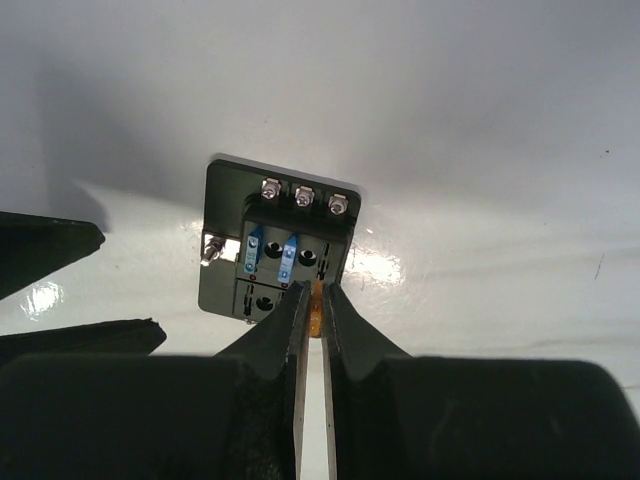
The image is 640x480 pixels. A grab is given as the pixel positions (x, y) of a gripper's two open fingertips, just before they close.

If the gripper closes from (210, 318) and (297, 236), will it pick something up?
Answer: No

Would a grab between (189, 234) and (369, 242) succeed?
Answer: Yes

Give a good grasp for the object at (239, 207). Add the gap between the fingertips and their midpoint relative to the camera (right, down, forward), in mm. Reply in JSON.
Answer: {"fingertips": [[193, 231], [358, 263]], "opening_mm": 82, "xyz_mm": [-23, 2, 190]}

